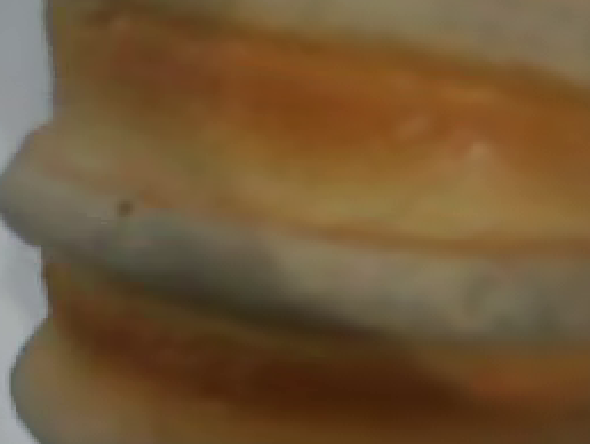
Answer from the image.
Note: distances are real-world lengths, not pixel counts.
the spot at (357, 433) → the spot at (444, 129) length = 2 cm
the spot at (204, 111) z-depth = 8 cm
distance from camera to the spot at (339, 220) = 7 cm
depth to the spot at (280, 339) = 7 cm
